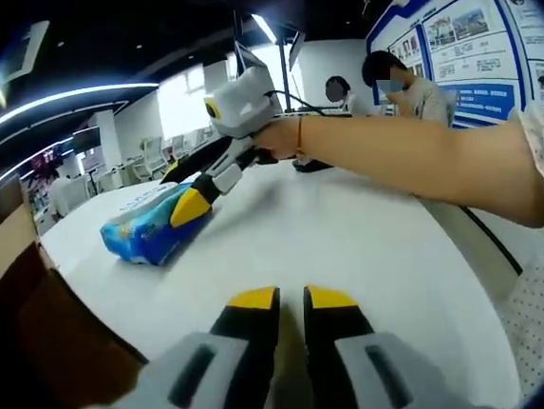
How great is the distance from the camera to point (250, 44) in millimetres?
3177

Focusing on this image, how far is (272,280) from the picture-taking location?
153 millimetres

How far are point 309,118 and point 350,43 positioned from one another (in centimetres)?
446.4

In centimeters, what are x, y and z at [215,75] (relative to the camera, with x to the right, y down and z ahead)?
(-133.8, -285.5, 368.0)

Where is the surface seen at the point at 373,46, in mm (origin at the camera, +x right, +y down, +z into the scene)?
(1849, -2995, 2510)

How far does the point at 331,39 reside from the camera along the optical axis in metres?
2.977

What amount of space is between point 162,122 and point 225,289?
17.831ft

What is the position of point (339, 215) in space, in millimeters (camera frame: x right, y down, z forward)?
(78, 13, 222)

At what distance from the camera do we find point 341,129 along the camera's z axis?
228 millimetres

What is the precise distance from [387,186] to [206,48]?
4.423 meters

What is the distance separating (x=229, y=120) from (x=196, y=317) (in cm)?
20.0

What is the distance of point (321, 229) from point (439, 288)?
13.2 cm

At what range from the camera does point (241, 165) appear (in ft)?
0.761

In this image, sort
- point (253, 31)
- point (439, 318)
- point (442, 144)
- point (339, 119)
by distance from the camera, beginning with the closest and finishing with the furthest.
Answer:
point (439, 318) < point (442, 144) < point (339, 119) < point (253, 31)

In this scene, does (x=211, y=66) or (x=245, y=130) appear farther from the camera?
(x=211, y=66)

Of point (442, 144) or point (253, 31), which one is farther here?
point (253, 31)

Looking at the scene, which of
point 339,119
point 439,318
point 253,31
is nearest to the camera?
point 439,318

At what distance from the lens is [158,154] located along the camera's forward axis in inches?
107.33

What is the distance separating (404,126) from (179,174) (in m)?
0.311

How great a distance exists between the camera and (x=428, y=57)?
44.89 inches

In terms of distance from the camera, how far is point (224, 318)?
2.94 inches

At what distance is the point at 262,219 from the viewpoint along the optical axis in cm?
24.5

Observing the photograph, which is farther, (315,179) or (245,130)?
(315,179)
